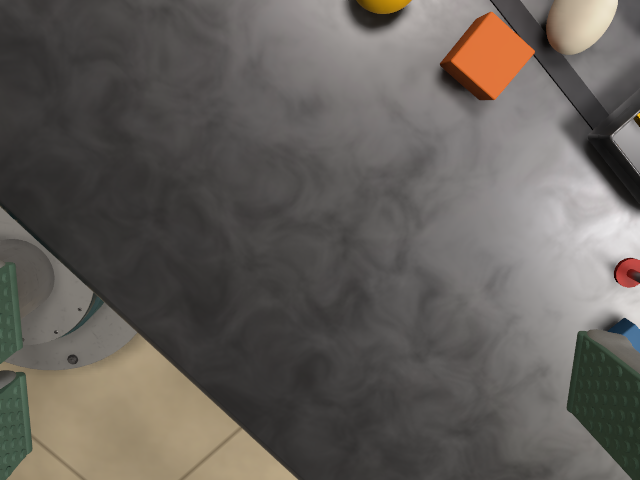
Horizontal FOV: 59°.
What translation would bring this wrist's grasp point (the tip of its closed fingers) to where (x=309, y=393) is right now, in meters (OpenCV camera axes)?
(-0.006, 0.132, 0.455)

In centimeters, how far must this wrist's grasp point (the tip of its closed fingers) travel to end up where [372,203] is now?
41.9

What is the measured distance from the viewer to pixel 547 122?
0.567 m

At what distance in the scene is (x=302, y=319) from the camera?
0.607 metres

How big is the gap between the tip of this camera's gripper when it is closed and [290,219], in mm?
415

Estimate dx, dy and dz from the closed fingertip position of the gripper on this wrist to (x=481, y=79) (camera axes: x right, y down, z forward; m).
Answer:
(0.150, -0.182, 0.340)

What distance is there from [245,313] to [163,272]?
0.313 ft

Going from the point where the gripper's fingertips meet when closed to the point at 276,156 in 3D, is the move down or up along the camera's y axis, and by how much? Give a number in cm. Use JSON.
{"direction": "up", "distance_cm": 12.1}

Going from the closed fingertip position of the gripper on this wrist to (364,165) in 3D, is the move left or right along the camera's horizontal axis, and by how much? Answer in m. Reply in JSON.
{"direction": "right", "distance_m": 0.050}

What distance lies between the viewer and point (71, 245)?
0.581m

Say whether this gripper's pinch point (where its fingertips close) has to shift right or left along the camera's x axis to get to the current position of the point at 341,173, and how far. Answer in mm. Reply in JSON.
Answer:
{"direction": "right", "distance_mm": 27}

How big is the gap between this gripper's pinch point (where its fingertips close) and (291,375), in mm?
464

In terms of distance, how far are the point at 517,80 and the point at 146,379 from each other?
1221 mm

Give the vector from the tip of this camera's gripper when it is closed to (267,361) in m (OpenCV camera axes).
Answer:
(-0.052, 0.094, 0.445)

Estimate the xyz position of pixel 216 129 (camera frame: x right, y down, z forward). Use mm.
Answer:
(-102, -109, 558)

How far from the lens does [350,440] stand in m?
0.642

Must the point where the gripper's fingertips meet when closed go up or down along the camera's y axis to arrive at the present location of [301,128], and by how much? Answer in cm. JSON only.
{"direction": "up", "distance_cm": 14.8}

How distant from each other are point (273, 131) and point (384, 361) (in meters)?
0.273

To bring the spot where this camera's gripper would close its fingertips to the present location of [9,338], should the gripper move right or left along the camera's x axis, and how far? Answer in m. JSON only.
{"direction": "left", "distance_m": 0.082}

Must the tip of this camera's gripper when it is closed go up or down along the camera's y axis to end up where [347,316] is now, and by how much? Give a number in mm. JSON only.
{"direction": "down", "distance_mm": 44}
